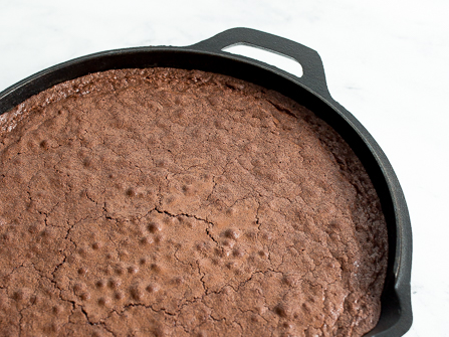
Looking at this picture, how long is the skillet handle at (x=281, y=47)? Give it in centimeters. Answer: 8 centimeters
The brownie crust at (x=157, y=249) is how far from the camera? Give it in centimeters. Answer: 54 centimeters
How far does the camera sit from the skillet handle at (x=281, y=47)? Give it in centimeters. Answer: 61 centimeters
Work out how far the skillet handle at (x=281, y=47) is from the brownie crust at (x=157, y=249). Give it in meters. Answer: 0.16 meters
